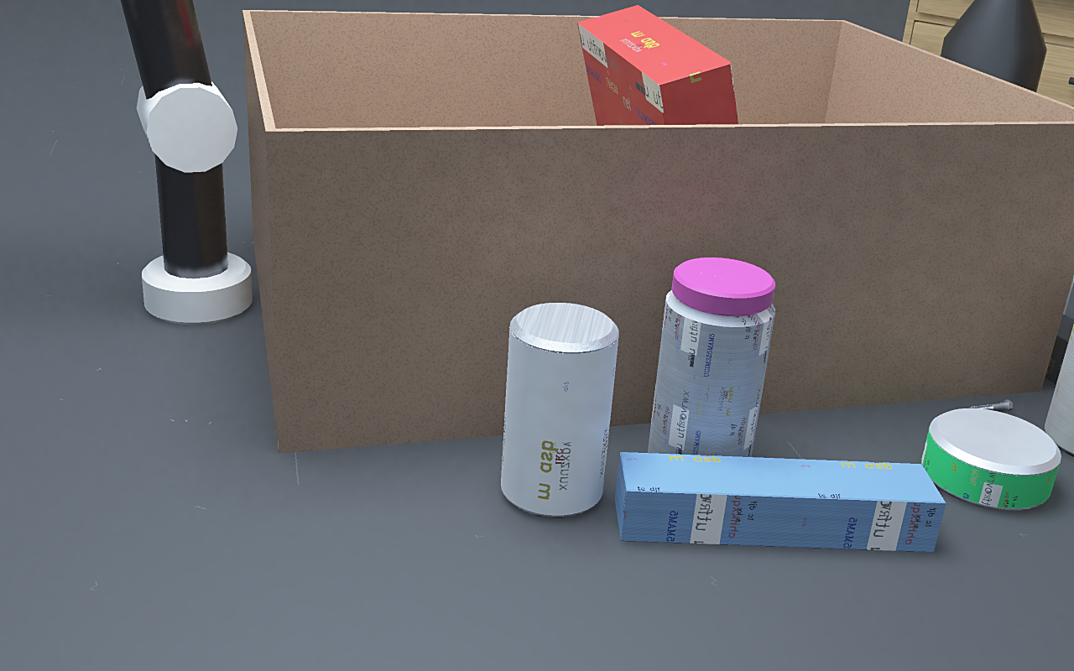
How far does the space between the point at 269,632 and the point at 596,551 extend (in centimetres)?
19.7

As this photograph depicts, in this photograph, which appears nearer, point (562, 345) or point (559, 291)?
point (562, 345)

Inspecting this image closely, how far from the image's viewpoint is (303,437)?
29.94 inches

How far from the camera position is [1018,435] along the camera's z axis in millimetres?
774

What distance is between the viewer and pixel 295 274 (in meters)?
0.710

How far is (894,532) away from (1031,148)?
1.020 ft

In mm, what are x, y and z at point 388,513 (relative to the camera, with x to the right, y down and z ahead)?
(-92, 111, 706)

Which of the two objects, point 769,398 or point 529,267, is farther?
point 769,398

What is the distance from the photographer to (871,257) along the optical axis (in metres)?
0.818

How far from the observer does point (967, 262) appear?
842 millimetres

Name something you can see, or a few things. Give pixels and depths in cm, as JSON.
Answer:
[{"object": "box", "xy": [777, 502], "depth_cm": 68.5}]

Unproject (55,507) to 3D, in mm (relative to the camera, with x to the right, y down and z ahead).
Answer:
(-292, 104, 690)

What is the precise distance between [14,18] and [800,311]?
170.8 cm

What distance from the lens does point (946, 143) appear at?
2.602ft

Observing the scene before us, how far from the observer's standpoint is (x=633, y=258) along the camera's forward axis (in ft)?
2.518

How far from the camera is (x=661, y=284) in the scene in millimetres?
782

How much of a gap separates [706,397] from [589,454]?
0.276ft
